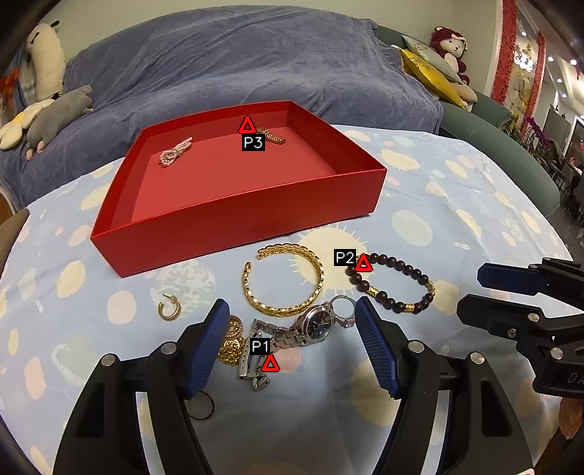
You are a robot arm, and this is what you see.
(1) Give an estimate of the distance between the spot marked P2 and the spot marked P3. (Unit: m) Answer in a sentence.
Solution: The real-world distance between the spot marked P2 and the spot marked P3 is approximately 0.281 m.
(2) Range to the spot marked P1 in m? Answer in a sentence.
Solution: The distance from the camera to the spot marked P1 is 0.120 m.
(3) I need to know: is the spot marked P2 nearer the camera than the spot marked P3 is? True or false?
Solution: true
